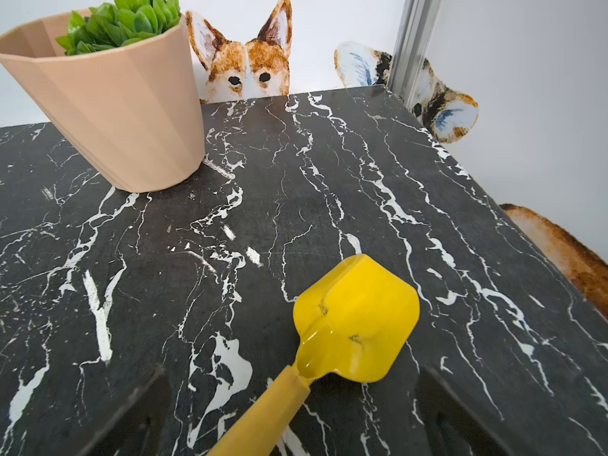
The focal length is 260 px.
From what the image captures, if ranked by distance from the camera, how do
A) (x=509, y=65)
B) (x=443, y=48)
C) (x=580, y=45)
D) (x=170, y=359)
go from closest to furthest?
(x=170, y=359), (x=580, y=45), (x=509, y=65), (x=443, y=48)

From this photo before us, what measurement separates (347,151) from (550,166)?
19.7 cm

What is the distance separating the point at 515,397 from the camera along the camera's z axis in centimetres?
15.4

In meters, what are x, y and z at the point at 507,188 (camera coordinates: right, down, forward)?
(0.232, -0.042, 0.301)

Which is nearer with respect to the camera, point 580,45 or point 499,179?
point 580,45

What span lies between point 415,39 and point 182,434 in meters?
0.51

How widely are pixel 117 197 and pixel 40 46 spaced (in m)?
0.13

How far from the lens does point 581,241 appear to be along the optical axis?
23.9 cm

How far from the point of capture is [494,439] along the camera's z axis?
2.61 inches

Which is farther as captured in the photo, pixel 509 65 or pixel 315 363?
pixel 509 65

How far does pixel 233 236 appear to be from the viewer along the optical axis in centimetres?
22.6

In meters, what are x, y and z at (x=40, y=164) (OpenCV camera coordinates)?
(-0.310, -0.069, 0.287)

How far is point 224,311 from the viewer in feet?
0.60

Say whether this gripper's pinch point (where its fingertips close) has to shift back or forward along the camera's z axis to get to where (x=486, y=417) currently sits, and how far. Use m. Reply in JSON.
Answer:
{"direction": "back", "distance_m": 0.022}

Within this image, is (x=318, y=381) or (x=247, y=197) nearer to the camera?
(x=318, y=381)

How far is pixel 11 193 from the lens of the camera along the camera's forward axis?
25.8 centimetres

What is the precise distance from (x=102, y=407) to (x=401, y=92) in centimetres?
51.7

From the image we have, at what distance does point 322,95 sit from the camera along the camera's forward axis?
39.5 cm

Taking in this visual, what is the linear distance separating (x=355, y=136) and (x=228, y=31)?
0.746ft

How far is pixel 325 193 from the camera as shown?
0.26 m

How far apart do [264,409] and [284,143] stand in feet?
0.86

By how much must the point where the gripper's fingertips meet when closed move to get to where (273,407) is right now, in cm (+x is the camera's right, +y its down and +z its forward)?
(-1.2, 3.1, 3.0)

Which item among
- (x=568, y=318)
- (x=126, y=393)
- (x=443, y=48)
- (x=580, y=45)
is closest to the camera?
(x=126, y=393)

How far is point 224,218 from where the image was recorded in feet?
0.78

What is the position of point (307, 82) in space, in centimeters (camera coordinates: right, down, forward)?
(0.5, -22.2, 42.2)

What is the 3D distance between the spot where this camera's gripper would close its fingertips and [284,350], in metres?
0.08

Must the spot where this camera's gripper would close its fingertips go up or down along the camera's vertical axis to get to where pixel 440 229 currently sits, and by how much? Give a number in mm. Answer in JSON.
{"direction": "up", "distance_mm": 50}
